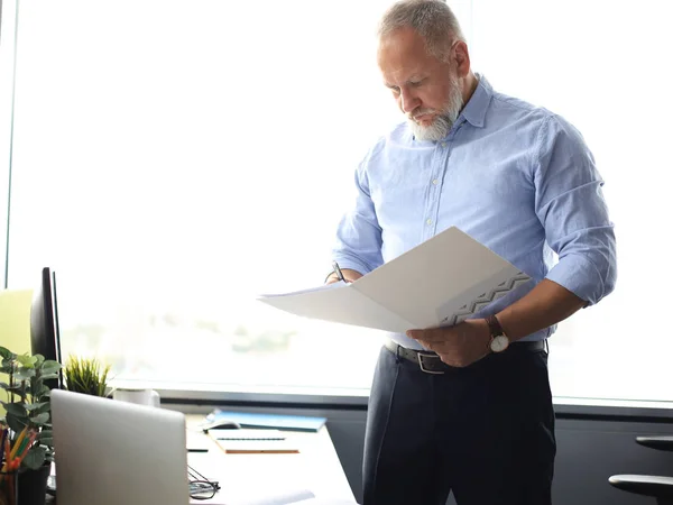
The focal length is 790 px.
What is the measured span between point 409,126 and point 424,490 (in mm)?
887

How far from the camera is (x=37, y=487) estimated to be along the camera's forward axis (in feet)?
4.45

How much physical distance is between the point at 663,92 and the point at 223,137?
153 centimetres

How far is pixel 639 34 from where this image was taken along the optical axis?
266 cm

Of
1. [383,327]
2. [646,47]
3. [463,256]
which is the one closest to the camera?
[463,256]

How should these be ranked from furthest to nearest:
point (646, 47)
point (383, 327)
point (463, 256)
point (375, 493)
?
point (646, 47)
point (375, 493)
point (383, 327)
point (463, 256)

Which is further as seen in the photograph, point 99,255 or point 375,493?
point 99,255

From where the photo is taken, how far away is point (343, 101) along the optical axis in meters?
2.82

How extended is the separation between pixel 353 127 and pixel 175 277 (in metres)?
0.84

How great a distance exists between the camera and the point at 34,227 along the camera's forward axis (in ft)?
9.59

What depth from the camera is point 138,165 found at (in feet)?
9.45

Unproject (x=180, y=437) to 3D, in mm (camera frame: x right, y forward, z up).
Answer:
(-210, 1058, -248)

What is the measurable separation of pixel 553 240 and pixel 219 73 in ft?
5.15

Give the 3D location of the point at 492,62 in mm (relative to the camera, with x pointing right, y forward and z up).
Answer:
(542, 2732, 659)

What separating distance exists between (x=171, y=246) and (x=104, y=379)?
0.89 metres

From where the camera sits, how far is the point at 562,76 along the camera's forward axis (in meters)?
2.70

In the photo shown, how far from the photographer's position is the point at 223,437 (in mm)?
2227

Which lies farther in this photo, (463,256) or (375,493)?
(375,493)

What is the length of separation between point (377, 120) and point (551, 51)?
639 millimetres

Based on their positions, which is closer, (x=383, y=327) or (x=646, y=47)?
(x=383, y=327)

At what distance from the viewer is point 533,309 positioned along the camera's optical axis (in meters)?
1.66

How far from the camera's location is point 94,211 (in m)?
2.90

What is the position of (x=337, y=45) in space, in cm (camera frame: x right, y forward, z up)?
(0, 282, 74)
